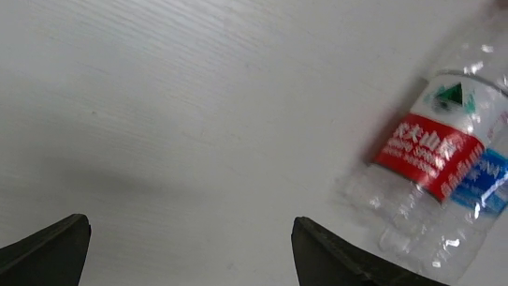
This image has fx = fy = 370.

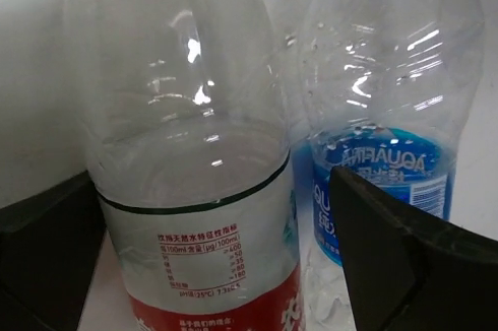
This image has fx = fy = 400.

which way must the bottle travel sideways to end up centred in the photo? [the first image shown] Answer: left
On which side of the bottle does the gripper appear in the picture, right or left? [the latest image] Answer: right
